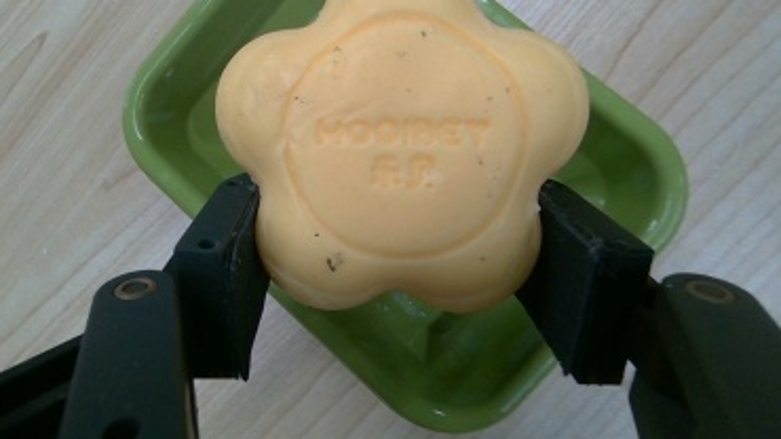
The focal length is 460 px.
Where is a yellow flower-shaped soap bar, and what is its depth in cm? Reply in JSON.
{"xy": [402, 108], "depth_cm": 6.1}
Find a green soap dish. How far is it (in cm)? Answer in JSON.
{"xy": [452, 368], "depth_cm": 12.2}
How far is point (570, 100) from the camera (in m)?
0.06
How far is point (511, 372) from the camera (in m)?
0.11
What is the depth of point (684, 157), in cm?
13.8
